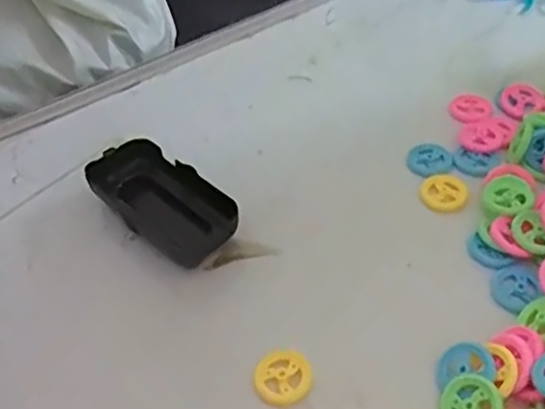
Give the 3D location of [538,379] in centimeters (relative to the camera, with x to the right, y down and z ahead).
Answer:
(12.5, 8.2, 31.0)

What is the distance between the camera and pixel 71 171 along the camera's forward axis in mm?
465

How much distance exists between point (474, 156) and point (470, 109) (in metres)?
0.050

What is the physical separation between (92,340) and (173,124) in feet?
0.568

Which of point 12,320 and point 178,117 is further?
point 178,117

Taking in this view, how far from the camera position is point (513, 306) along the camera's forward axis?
365 millimetres

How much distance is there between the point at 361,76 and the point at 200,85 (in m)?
0.137

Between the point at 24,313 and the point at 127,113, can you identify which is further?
the point at 127,113

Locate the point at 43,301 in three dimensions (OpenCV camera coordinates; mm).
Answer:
(-140, 59, 398)

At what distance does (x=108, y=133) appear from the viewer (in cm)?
47.8

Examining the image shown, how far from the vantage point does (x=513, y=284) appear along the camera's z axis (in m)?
0.372

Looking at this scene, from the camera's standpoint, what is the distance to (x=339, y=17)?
0.602 m

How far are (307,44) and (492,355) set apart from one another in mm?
332

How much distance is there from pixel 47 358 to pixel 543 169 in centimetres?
33.0

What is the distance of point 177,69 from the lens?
0.546m

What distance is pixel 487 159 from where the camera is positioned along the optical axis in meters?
0.447

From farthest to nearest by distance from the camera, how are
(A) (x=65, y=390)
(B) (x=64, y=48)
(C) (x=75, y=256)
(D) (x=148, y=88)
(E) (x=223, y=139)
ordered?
(B) (x=64, y=48)
(D) (x=148, y=88)
(E) (x=223, y=139)
(C) (x=75, y=256)
(A) (x=65, y=390)

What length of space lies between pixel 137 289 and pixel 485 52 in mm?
359

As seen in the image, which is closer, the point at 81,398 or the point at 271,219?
the point at 81,398

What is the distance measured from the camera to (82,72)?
0.705 m

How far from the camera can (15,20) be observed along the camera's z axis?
2.436 ft

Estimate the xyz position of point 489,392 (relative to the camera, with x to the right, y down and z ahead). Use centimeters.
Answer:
(10.3, 8.9, 31.1)

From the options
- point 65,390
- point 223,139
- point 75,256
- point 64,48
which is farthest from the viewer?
point 64,48
